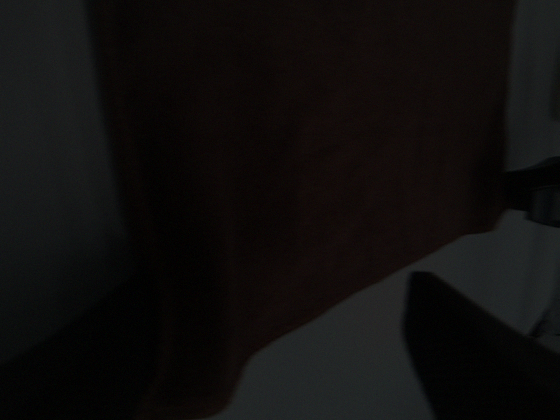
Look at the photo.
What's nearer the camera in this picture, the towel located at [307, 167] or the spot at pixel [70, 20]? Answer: The spot at pixel [70, 20].
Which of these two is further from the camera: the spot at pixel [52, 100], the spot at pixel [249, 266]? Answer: The spot at pixel [249, 266].
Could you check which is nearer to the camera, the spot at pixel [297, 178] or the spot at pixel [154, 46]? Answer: The spot at pixel [154, 46].
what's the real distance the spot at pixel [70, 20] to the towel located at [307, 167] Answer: 8 cm.
